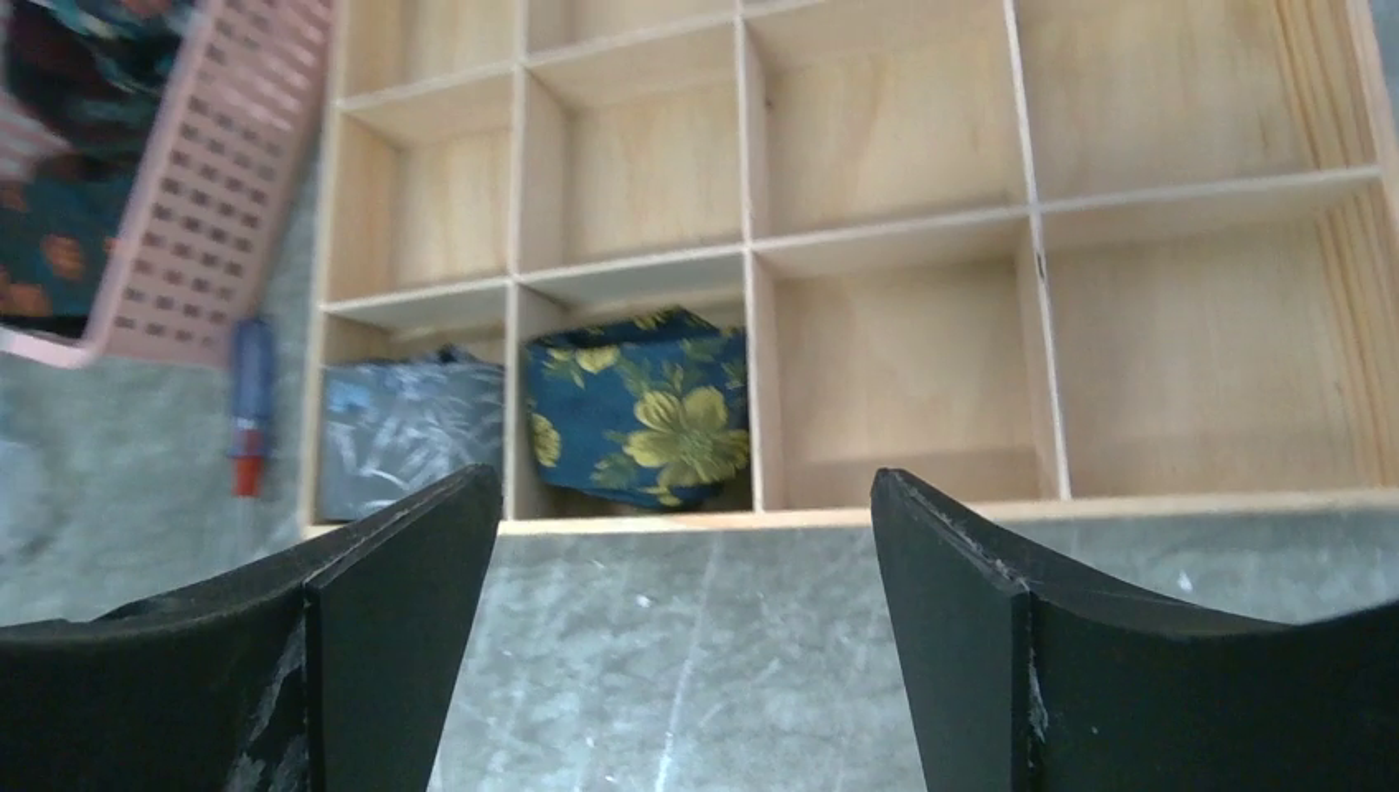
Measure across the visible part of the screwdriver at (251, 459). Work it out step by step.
Actual size ≈ 12.8 cm
Opposite edges: (250, 540), (253, 317)
Size in pixels = √((253 − 250)² + (540 − 317)²) = 223 px
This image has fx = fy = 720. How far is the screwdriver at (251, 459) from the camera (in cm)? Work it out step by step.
Distance from the camera = focal length × actual size ÷ size in pixels = 720 × 12.8 ÷ 223 = 41.3 cm
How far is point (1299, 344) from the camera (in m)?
0.272
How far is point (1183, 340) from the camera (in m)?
0.284
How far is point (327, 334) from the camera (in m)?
0.353
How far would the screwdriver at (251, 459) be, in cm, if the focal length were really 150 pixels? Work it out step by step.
Distance from the camera = focal length × actual size ÷ size in pixels = 150 × 12.8 ÷ 223 = 8.6 cm
